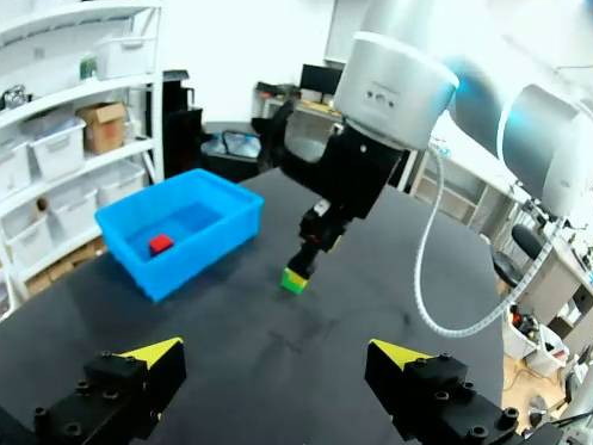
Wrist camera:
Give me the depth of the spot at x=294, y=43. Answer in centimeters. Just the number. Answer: 246.2
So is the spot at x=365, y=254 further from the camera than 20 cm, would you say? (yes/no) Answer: yes
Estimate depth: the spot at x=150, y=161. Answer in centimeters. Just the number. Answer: 142.7
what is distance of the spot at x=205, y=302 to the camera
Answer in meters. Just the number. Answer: 0.299
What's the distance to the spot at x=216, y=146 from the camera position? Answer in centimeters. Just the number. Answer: 180.6
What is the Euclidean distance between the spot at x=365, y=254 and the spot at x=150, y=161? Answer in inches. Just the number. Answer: 60.0
